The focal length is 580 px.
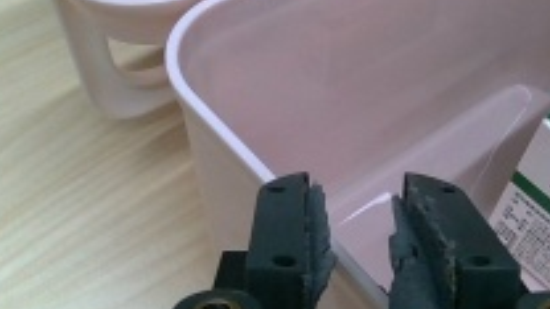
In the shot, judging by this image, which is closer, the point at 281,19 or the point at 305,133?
the point at 281,19

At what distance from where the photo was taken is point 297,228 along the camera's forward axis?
0.086 m

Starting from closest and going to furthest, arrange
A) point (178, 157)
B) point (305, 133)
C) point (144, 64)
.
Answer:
point (305, 133) < point (178, 157) < point (144, 64)

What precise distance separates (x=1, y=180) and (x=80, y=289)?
0.072 metres

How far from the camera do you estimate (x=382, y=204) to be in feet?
0.857

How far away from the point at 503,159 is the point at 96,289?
0.646 feet

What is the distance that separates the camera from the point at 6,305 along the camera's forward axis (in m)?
0.233

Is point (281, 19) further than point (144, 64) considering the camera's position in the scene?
No

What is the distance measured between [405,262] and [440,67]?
0.173 meters

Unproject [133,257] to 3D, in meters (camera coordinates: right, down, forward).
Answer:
(-0.060, 0.044, 0.246)

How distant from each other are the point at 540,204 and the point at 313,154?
8.8cm

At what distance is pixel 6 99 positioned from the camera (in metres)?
0.304

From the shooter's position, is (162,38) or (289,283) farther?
(162,38)

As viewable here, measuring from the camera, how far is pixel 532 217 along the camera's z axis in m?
0.216

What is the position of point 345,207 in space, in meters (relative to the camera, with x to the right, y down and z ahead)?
(0.032, 0.024, 0.260)

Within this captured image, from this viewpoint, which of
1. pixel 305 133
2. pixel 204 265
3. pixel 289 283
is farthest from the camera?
pixel 204 265

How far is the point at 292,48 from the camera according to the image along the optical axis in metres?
0.179

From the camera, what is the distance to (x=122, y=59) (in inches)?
12.56

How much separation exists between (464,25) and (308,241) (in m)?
0.179

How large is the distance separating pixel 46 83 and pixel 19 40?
39 mm

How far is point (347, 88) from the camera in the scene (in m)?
0.213

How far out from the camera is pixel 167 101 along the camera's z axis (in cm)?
27.8

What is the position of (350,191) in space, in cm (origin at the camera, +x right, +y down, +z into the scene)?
(3.5, 1.7, 26.4)
